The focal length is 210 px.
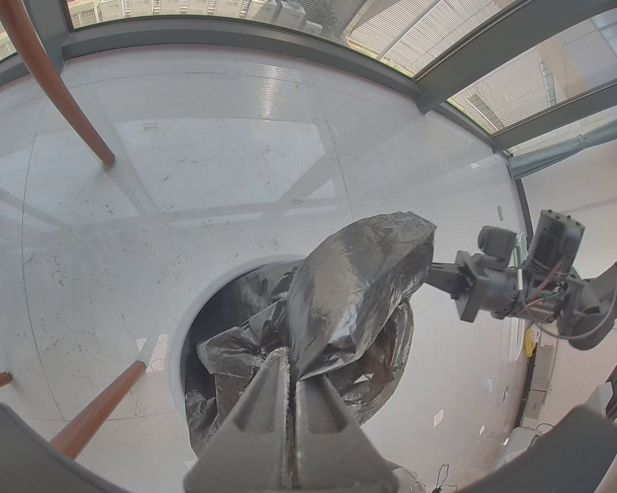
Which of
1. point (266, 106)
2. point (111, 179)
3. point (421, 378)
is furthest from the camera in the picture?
point (421, 378)

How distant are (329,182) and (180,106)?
0.418m

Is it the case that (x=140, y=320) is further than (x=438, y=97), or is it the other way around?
(x=438, y=97)

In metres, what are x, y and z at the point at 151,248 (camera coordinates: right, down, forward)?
(-0.295, 0.004, 0.331)

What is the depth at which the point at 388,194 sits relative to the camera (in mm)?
655

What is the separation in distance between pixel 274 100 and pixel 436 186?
739 mm

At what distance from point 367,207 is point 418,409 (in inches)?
30.54

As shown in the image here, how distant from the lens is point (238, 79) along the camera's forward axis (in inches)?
17.96

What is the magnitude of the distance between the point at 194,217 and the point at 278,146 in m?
0.270

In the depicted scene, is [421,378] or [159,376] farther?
[421,378]

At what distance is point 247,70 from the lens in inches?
18.56

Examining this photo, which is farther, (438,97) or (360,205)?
(438,97)

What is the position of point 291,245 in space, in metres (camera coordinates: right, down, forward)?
(-0.037, -0.002, 0.471)

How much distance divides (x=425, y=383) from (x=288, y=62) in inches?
48.09

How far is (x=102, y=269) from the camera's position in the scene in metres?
0.280

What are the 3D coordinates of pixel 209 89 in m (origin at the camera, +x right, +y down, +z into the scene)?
(-0.238, -0.398, 0.415)

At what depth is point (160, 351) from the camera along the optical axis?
314 mm

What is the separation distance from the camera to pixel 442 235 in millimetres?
792

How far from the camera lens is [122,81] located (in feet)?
0.997

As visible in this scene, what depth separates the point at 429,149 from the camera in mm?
865

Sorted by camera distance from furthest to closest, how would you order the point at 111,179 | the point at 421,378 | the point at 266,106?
the point at 421,378 > the point at 266,106 > the point at 111,179

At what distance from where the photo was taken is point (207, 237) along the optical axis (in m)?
0.386

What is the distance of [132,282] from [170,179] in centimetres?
21.8
